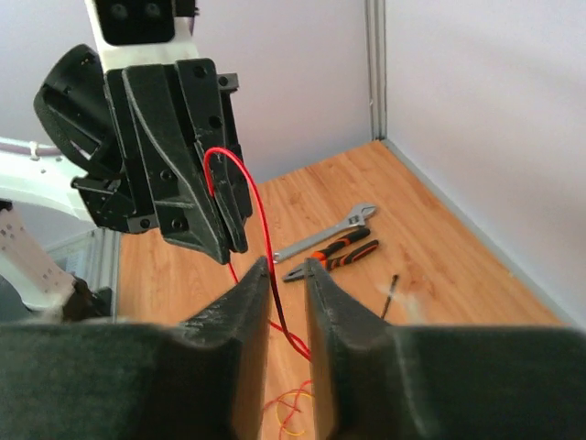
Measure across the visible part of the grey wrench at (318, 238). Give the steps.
Actual size ≈ 23.9 cm
Endpoints: (278, 262), (375, 206)
Apparent size = √((375 − 278)² + (262 − 206)²) = 112 px
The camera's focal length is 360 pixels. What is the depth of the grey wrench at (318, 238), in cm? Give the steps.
Distance from the camera = focal length × actual size / apparent size = 360 × 23.9 / 112 = 76.8 cm
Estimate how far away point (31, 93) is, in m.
0.666
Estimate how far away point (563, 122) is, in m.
0.441
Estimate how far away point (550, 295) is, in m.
0.564
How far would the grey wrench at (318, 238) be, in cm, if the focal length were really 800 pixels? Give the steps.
Distance from the camera = focal length × actual size / apparent size = 800 × 23.9 / 112 = 170.7 cm
